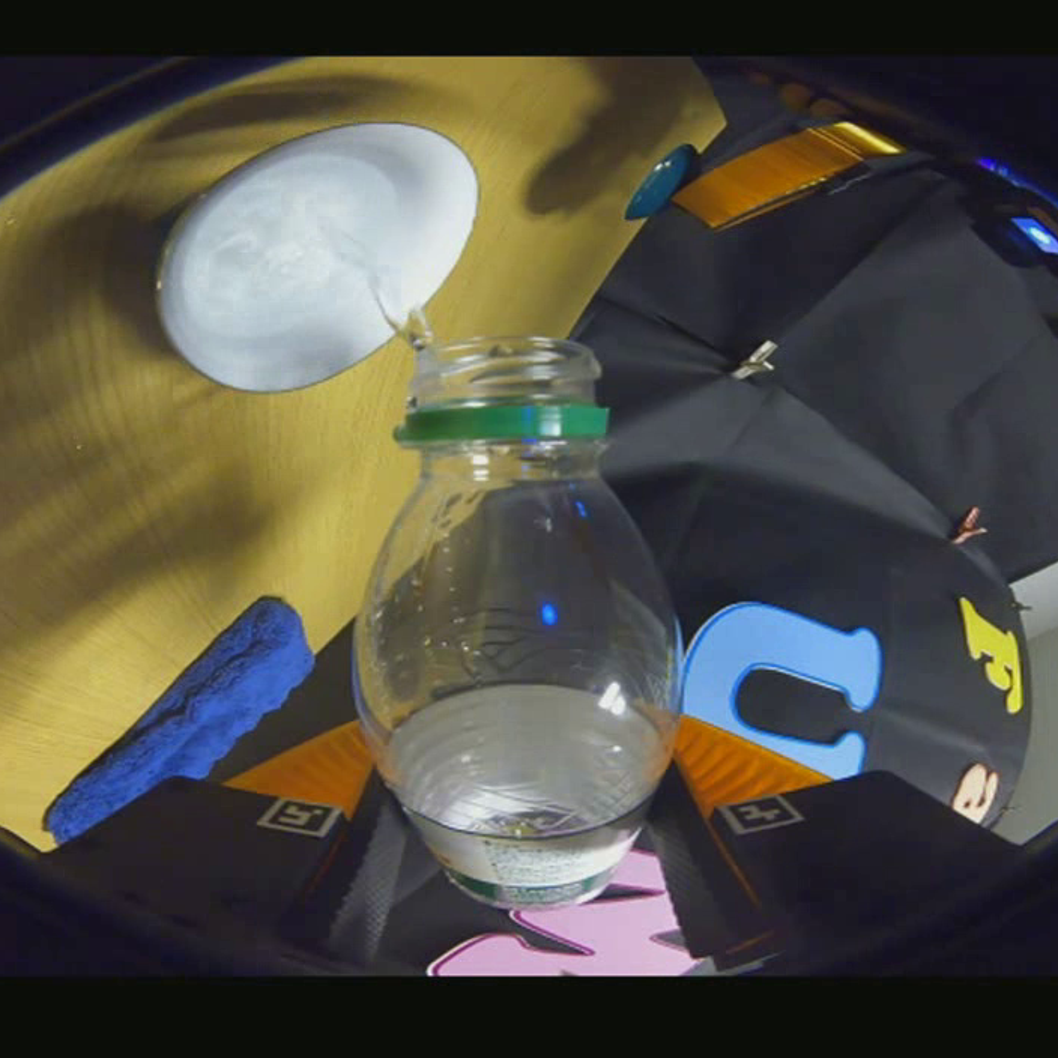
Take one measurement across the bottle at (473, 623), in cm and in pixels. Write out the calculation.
True span ≈ 6.1 cm
Opposite edges: (356, 623), (675, 623)
Span in pixels = 675 - 356 = 319 px
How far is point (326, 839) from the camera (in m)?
0.063
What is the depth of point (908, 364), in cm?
58.4
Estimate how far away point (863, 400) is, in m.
0.591
